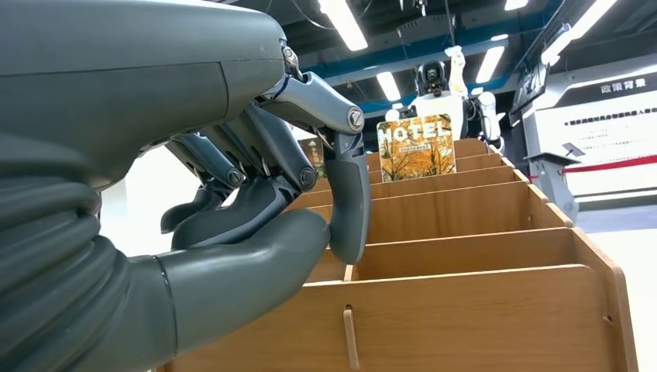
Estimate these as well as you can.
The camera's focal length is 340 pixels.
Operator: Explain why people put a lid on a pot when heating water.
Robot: A lid traps heat and steam, so the water boils faster and uses less energy.
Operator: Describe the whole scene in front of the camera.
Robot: A dark grey robotic hand reaches in from the left over a long row of brown wooden bins with dividers. Farther back, an orange and yellow cover with large white lettering stands up among the bins, and a white robot is behind it. The room has a dark ceiling with bright strip lights, and a white board with a red strap in front of it is on the right.
Operator: Estimate the distance between the camera and the box at pixel (480, 224). Answer in a sentence.
Robot: The box at pixel (480, 224) has a depth from the camera of 18.3 centimetres.
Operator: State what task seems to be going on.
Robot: A robot hand appears to be browsing or handling flat, album-like items in wooden bins.
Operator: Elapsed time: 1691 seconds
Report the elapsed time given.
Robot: 1691 seconds
Operator: Estimate the camera's range to the spot at pixel (545, 256). Answer in a sentence.
Robot: Seen from the camera, the spot at pixel (545, 256) lies at a depth of 13.6 centimetres.
